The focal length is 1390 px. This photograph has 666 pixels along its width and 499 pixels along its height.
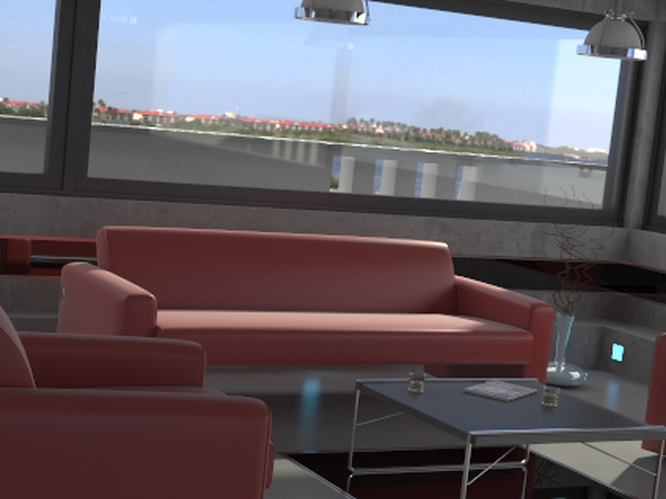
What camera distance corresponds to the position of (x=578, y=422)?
236 inches

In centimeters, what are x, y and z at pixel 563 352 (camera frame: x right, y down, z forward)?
(149, 67, 905)

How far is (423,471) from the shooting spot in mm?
6567

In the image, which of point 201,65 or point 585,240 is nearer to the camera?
point 201,65

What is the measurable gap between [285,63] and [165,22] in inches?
33.1

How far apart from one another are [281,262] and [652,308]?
10.7ft

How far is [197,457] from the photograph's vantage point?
14.9ft

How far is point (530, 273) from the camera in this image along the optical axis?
32.3 feet

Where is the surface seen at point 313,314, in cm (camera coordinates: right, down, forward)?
(-11, 36, 765)

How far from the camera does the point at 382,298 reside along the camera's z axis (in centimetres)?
824

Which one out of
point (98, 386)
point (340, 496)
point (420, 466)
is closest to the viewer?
point (98, 386)

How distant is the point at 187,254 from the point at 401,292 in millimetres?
1379

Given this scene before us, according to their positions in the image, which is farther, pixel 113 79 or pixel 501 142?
pixel 501 142

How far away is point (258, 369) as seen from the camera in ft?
28.1

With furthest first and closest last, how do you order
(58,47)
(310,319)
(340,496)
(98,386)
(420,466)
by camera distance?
(58,47) → (310,319) → (420,466) → (340,496) → (98,386)

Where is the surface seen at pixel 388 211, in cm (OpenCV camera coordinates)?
(37, -26, 930)

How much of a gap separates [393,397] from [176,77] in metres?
3.20

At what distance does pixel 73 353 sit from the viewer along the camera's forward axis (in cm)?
537

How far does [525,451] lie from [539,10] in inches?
144

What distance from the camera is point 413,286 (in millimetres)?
8358

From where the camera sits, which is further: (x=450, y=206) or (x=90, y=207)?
(x=450, y=206)

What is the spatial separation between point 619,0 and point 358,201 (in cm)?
225

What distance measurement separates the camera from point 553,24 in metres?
9.73
